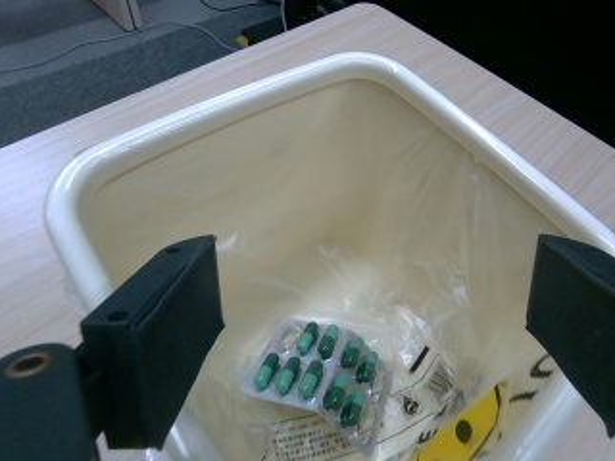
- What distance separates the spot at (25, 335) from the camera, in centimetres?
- 26.1 centimetres.
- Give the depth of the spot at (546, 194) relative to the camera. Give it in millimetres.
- 154 millimetres.
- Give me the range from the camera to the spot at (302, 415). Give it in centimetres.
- 23.4 centimetres.
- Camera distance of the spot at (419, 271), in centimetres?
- 23.7 centimetres.
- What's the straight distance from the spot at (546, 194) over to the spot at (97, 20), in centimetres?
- 179.6 centimetres.
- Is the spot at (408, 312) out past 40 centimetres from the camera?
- No.
